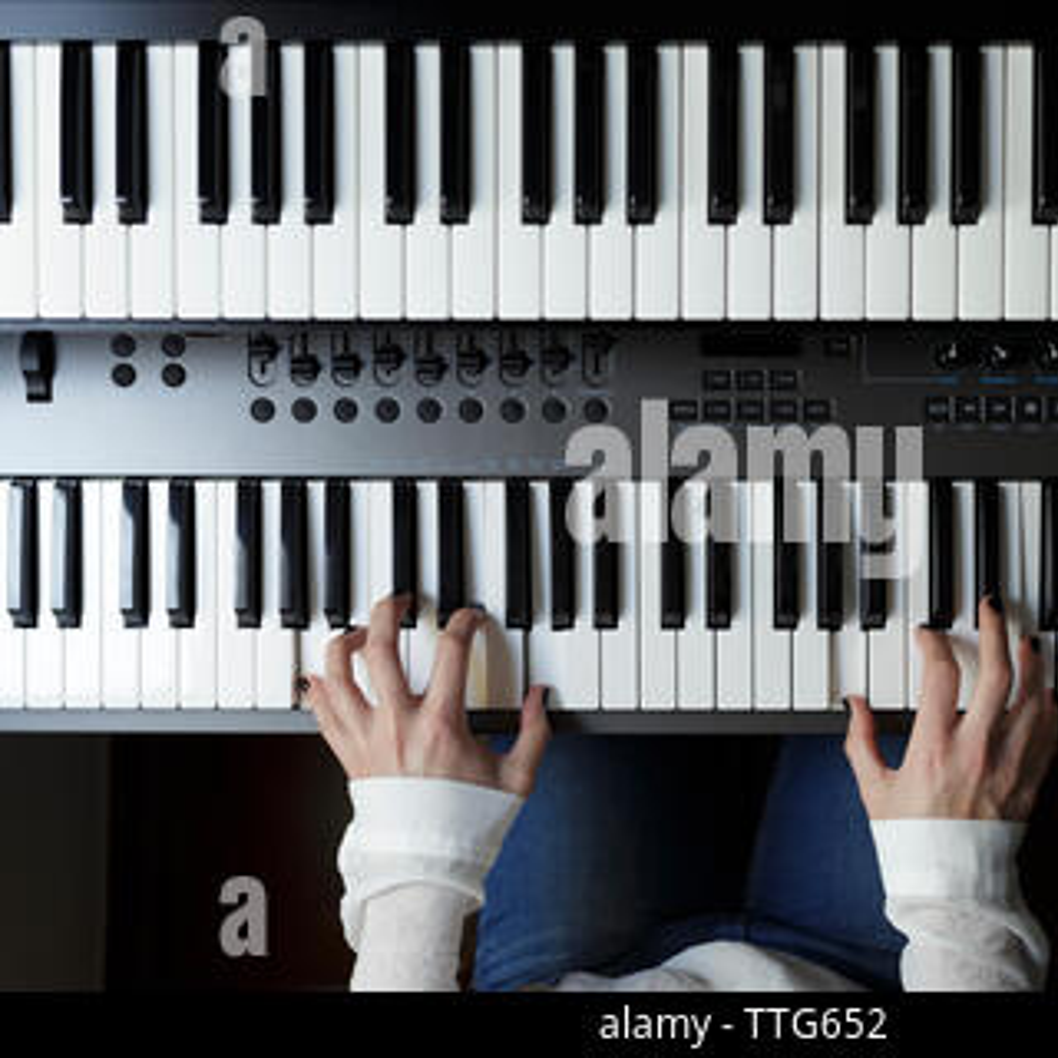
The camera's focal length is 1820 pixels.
what is distance of the white key seen at (481, 200) to the camera
Measure in cm.
93.0 centimetres.
Is distance camera to the black key seen at (77, 133) smaller than 40 centimetres? Reply YES or NO.
NO
I'd like to know the distance between the surface at (266, 8) and the white key seen at (481, 200). Measure in cm.
Best guess: 14.4 centimetres.
